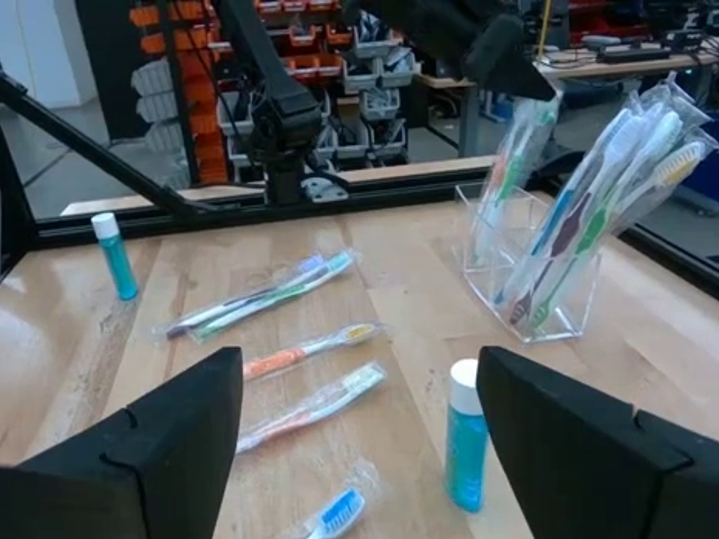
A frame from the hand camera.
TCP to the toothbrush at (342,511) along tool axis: 12.6 centimeters
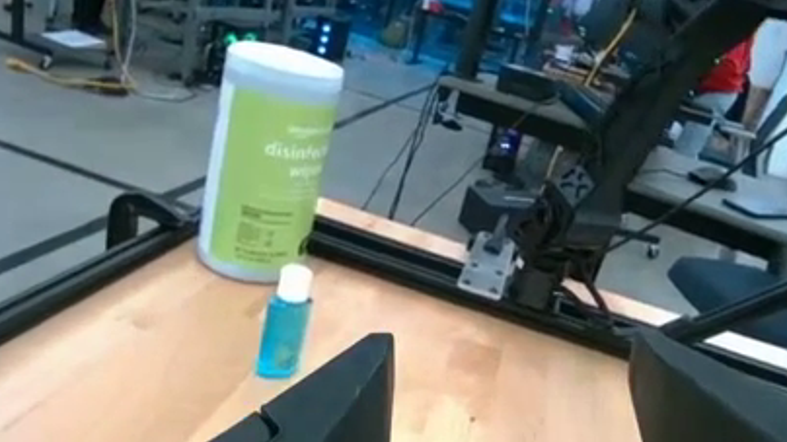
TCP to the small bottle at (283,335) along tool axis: 32.7 centimeters
